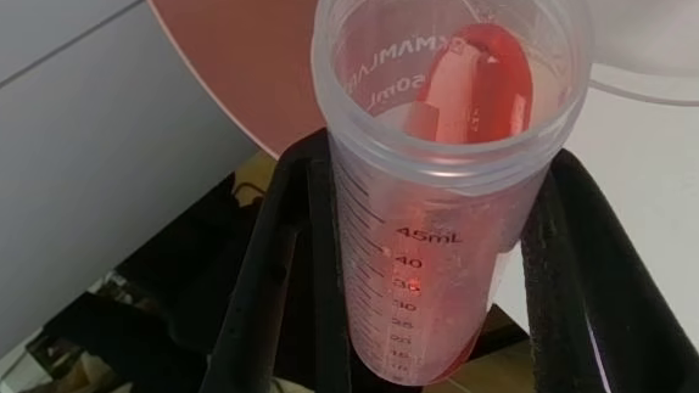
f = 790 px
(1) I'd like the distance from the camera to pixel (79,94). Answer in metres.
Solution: Around 0.461 metres.
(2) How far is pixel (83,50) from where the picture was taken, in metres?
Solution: Roughly 0.428 metres.
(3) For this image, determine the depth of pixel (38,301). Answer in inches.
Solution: Around 26.2 inches.
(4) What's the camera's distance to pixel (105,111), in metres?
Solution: Estimated at 0.501 metres.
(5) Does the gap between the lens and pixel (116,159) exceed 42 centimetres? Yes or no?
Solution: yes
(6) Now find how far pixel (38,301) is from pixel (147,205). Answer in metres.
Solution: Just about 0.120 metres.
